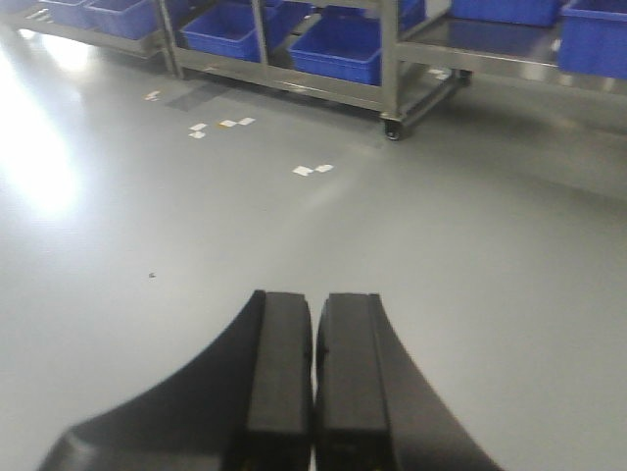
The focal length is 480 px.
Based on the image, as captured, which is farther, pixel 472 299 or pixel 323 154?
pixel 323 154

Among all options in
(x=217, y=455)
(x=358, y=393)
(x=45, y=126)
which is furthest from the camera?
(x=45, y=126)

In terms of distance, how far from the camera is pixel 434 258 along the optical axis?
140.4 centimetres

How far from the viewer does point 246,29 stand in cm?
239.4

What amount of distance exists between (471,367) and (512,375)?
8.6 cm

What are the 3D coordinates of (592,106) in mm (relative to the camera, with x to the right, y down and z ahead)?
(1220, -459, 2076)

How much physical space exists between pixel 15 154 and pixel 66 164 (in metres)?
0.28

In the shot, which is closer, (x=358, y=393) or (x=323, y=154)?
(x=358, y=393)

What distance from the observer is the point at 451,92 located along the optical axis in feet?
7.42

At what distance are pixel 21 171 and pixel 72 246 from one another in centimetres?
63.7

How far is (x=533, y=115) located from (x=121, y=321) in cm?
178.1

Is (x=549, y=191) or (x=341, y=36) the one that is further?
(x=341, y=36)

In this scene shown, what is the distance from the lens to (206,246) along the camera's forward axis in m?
1.52

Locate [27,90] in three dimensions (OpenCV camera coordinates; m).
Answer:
(-1.490, -0.673, 2.661)

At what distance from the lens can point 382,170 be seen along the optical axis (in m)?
1.80

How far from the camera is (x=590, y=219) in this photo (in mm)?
1495

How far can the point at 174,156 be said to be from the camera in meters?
2.00

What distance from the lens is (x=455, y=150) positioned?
1.88 m

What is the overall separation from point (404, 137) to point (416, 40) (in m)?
0.39

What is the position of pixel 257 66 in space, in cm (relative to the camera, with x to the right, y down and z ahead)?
(-21.1, -68.5, 224.8)

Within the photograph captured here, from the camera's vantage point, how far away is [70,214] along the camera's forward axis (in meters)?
1.72

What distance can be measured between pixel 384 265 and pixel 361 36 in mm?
1198

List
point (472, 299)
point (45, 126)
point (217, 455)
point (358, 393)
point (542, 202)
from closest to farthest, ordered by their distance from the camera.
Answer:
point (217, 455) → point (358, 393) → point (472, 299) → point (542, 202) → point (45, 126)
